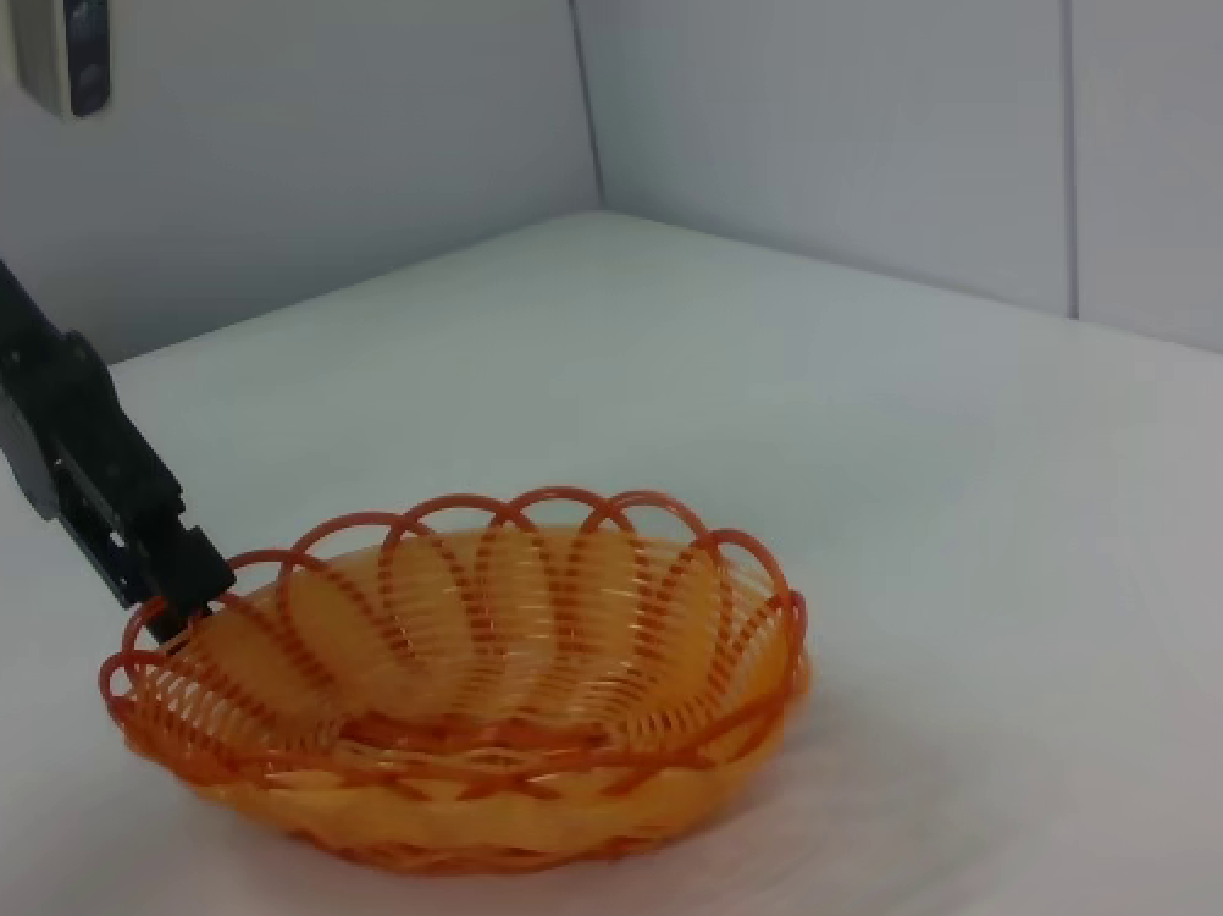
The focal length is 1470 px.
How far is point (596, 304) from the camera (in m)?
0.582
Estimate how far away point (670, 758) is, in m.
0.244
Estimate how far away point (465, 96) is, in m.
0.681
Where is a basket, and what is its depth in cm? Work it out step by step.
Pixel: (506, 694)
Opposite edges: (110, 713), (806, 659)
Size in the image = sqrt((806 - 110)^2 + (713 - 659)^2) = 698 px
True size ≈ 13.3 cm
Distance from the camera = focal length * true size / size in the image = 1470 * 13.3 / 698 = 28.0 cm
